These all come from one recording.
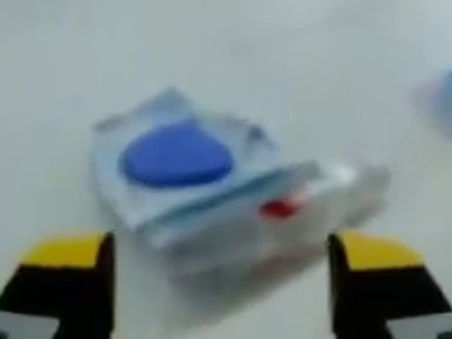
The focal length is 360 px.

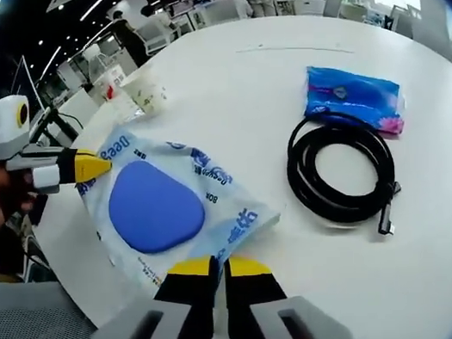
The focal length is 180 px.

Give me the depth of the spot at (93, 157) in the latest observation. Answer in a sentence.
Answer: The z-distance from the camera to the spot at (93, 157) in the latest observation is 0.164 meters.
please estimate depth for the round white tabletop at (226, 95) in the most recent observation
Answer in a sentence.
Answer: From the lens, the round white tabletop at (226, 95) in the most recent observation is about 0.256 meters away.
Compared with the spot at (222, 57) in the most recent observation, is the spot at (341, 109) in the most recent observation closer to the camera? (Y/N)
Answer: Y
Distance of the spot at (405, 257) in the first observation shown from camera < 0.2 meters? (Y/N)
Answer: Y
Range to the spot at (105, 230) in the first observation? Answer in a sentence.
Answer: The spot at (105, 230) in the first observation sits 0.274 meters from the camera.
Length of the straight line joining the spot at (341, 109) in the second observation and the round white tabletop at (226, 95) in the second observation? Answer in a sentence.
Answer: The real-world distance between the spot at (341, 109) in the second observation and the round white tabletop at (226, 95) in the second observation is approximately 0.162 meters.
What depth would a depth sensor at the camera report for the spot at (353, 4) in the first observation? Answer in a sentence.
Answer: The range from the camera to the spot at (353, 4) in the first observation is 0.513 meters.
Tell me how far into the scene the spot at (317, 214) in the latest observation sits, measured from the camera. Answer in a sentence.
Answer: The depth of the spot at (317, 214) in the latest observation is 0.121 meters.
